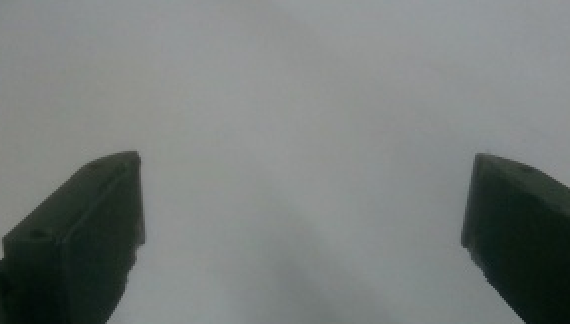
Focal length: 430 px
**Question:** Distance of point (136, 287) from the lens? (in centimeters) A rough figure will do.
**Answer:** Relative to the camera, point (136, 287) sits at a depth of 17 centimeters.

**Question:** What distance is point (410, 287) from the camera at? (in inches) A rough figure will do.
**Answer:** The depth of point (410, 287) is 7 inches.

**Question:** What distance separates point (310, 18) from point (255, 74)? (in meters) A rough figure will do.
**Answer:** The estimated distance from point (255, 74) to point (310, 18) is 0.06 meters.

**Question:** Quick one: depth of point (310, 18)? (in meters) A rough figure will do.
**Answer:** Along the camera's viewing axis, point (310, 18) is 0.26 meters out.

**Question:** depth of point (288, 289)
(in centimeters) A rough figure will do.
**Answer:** Point (288, 289) has a depth from the camera of 17 centimeters.

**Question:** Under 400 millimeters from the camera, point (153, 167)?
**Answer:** yes

